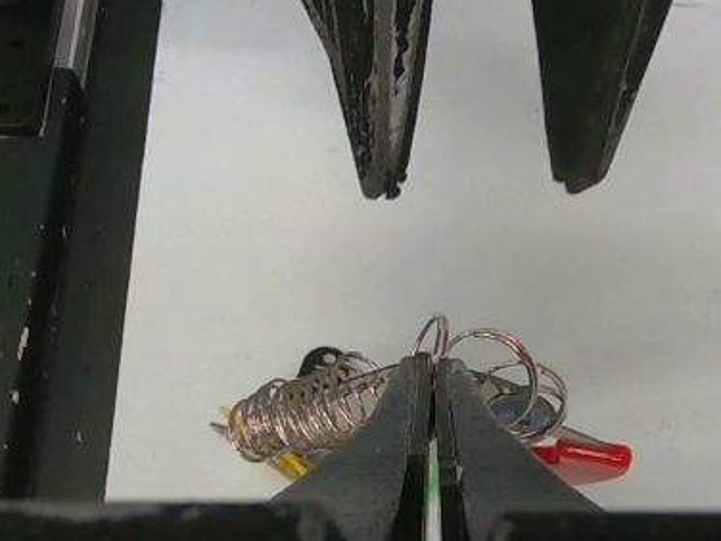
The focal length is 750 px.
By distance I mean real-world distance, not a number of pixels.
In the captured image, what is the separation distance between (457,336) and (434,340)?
12 mm

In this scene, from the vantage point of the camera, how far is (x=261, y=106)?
41.2 centimetres

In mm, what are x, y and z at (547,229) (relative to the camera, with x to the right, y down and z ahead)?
(100, -22, 393)

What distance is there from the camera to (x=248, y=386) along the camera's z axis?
351mm

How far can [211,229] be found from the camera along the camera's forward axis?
0.382 metres

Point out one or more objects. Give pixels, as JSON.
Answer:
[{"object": "green key", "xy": [432, 486]}]

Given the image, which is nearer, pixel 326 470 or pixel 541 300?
pixel 326 470

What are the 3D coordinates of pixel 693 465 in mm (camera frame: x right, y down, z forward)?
(160, 94, 344)

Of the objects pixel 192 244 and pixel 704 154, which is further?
pixel 704 154

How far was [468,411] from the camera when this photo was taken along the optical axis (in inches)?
4.34

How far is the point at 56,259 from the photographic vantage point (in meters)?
0.373

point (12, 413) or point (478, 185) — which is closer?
point (12, 413)

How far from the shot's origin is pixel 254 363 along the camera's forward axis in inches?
14.01

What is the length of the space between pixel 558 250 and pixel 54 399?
0.829ft

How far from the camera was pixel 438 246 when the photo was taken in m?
0.385

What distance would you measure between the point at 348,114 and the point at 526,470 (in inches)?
2.94

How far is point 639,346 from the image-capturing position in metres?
0.369

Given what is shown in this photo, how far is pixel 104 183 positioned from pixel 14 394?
0.113 metres
